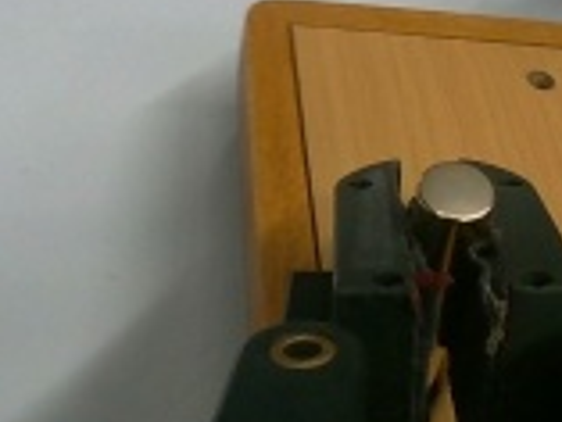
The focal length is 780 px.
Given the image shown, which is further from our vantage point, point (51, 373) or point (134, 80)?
point (134, 80)

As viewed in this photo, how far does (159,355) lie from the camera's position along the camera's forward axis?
14.4 cm

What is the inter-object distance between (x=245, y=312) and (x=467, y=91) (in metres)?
0.06

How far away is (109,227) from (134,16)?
0.197 feet

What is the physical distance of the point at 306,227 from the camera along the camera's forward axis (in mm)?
109

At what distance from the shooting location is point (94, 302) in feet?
0.48

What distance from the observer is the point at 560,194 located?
12.8cm

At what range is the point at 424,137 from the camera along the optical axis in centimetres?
13.1

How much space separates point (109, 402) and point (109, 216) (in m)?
0.04

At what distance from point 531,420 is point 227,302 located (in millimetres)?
87

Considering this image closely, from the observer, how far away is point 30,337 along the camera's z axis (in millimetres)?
141

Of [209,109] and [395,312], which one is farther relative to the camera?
[209,109]

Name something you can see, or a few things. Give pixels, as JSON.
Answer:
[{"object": "small silver round-topped pin", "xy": [456, 191]}]

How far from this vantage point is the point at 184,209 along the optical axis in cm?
16.2

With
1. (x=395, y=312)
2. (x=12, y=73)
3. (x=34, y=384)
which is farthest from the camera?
(x=12, y=73)

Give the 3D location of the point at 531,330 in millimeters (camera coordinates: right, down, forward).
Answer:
(23, 11, 70)

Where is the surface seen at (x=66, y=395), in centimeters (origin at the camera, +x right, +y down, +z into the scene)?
(-3.6, 3.2, 13.7)

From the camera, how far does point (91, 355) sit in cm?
14.2
